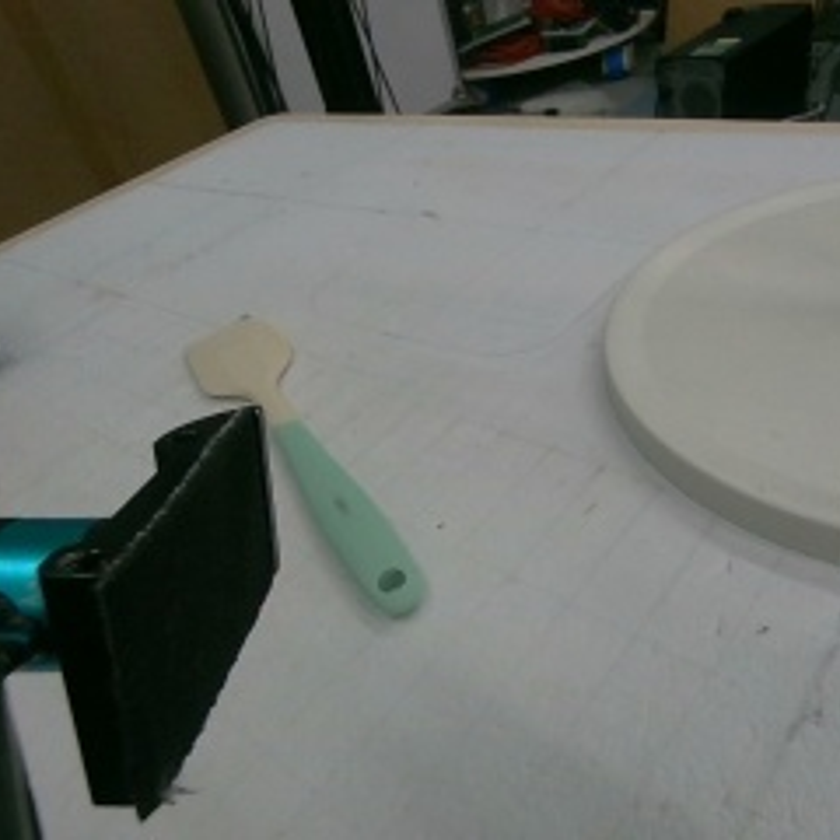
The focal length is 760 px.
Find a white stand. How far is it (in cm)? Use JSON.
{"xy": [768, 337], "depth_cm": 24.4}
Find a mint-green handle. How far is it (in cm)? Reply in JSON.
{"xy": [365, 544], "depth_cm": 21.5}
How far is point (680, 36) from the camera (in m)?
2.361
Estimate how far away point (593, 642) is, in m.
0.183
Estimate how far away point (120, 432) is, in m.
0.310
